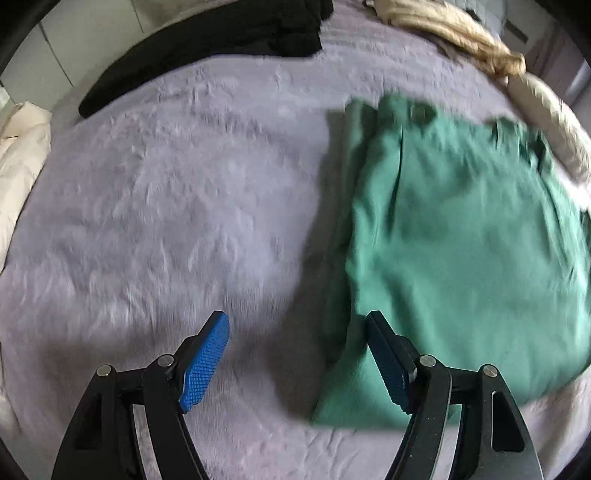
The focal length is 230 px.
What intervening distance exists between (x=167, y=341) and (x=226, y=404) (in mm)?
64

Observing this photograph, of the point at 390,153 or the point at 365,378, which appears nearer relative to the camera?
the point at 365,378

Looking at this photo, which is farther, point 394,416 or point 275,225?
point 275,225

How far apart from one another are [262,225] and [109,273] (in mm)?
155

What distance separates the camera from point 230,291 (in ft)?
0.526

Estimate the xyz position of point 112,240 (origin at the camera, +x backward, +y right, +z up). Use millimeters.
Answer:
(-173, -179, 2)

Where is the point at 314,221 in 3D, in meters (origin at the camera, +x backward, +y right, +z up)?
(-0.184, 0.015, 0.015)

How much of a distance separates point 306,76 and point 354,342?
32.4cm

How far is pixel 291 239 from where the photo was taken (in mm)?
179

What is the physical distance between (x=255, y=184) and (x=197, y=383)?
161 millimetres

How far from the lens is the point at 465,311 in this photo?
0.125m

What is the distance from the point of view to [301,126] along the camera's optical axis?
0.222 meters

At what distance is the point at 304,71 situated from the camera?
10.53 inches

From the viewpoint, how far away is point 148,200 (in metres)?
0.185

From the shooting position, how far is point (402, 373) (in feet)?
0.218

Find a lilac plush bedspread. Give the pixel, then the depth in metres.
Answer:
[174,207], 0.184 metres

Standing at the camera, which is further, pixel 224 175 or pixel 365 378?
pixel 224 175

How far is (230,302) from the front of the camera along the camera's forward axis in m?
0.157
